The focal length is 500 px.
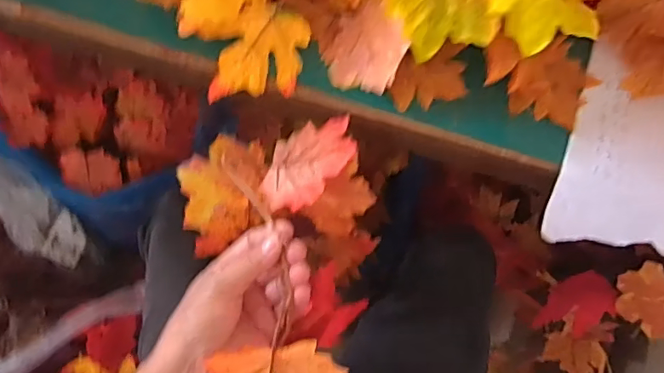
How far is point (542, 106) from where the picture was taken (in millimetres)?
454

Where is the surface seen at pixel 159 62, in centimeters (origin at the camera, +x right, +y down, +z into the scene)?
(-14.9, -10.5, 43.1)

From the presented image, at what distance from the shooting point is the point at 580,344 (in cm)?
68.7

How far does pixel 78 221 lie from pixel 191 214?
50.9 cm

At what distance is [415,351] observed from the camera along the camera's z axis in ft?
1.904

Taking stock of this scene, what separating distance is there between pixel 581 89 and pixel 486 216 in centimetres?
39.4

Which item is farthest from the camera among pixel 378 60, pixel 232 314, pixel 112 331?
pixel 112 331

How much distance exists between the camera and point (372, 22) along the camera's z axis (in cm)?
42.6

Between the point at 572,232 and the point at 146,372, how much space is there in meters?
0.361

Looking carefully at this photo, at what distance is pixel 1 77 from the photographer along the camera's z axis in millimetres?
783

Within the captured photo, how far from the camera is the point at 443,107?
1.455 ft

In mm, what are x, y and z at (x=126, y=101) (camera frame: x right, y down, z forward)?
(-346, -140, 832)

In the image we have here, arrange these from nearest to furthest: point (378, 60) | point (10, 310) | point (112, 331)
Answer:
point (378, 60) → point (112, 331) → point (10, 310)

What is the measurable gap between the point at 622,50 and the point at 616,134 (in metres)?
0.078

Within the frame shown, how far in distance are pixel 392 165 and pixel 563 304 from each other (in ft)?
1.383

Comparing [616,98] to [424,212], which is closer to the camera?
[616,98]

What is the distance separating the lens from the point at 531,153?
448 millimetres

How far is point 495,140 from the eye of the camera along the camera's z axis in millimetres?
449

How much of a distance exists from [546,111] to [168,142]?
613 mm

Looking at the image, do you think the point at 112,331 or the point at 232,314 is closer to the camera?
the point at 232,314

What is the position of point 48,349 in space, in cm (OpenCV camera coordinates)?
(-33.4, 19.1, 55.0)

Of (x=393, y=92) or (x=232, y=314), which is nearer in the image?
(x=232, y=314)

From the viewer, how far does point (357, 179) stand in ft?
1.375
